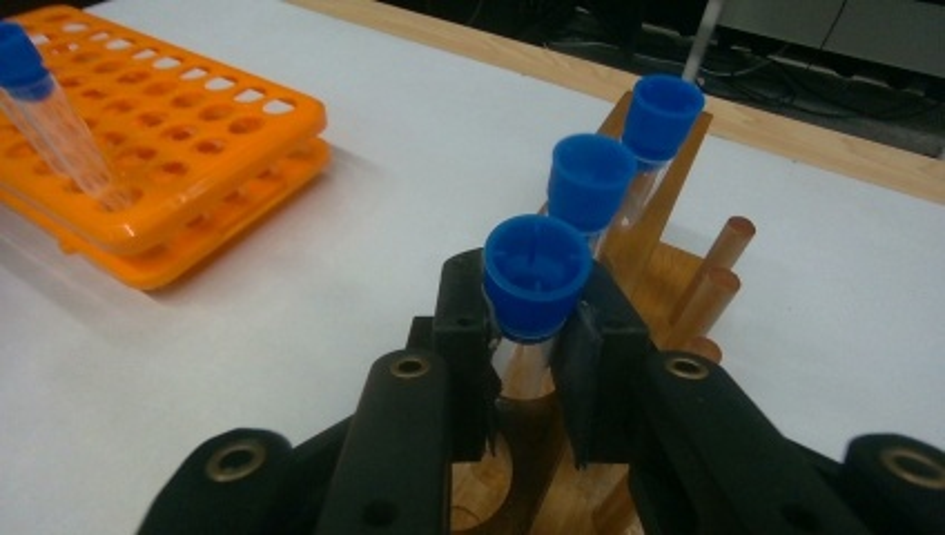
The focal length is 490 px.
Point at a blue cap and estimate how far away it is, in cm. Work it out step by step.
Pixel: (667, 103)
Opposite edges: (653, 159), (673, 76)
Apparent span = sqrt((673 - 653)**2 + (159 - 76)**2) = 85 px
Real span ~ 2.0 cm
Distance = focal length * real span / apparent span = 490 * 2.0 / 85 = 11.5 cm
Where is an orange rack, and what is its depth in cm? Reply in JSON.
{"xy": [206, 132], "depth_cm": 23.3}
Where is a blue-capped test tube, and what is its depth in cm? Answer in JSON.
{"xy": [34, 103], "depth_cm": 15.9}
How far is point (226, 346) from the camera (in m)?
0.208
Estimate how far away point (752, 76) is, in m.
1.704
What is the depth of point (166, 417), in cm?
18.6
